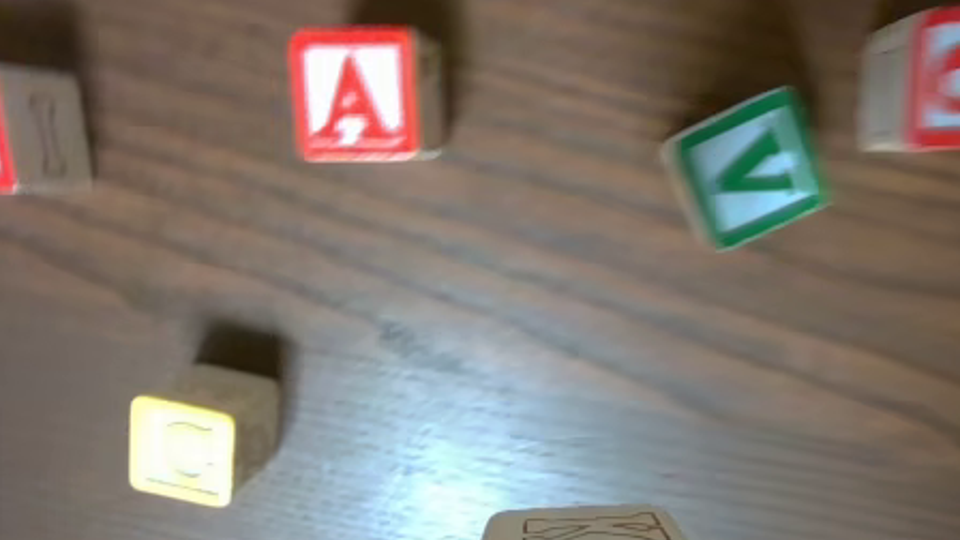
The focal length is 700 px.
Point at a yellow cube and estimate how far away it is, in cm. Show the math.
Pixel: (204, 427)
Edges: (188, 500), (215, 367)
Size in the image = √((215 - 188)² + (500 - 367)²) = 136 px
Physical size ≈ 4.1 cm
Distance = focal length × physical size / size in the image = 700 × 4.1 / 136 = 21.1 cm
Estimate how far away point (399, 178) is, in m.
0.20
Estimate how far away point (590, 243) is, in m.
0.20
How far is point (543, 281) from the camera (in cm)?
20.6
